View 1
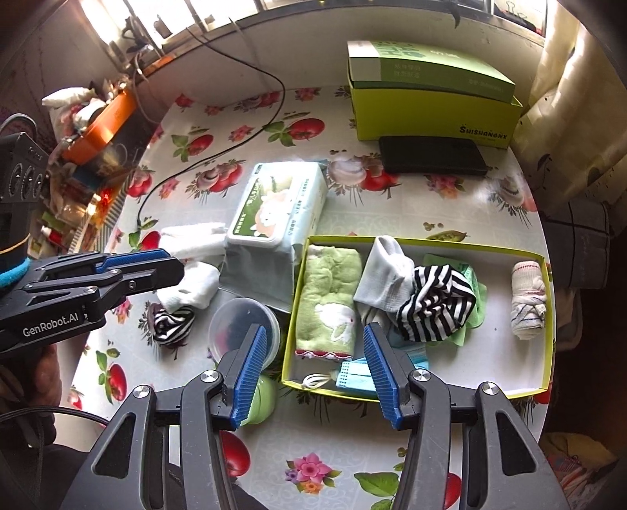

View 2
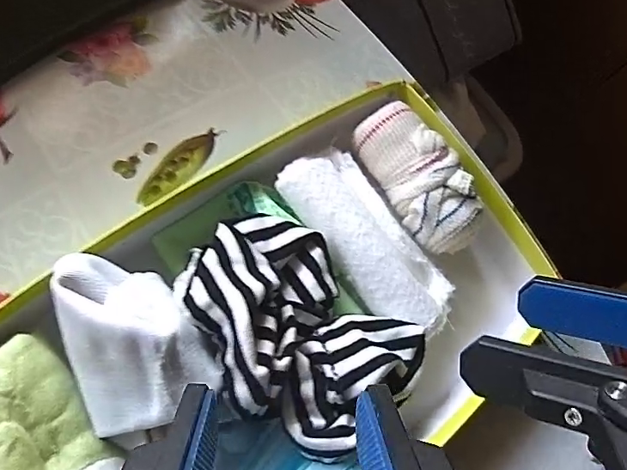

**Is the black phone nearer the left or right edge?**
left

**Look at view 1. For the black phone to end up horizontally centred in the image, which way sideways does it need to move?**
left

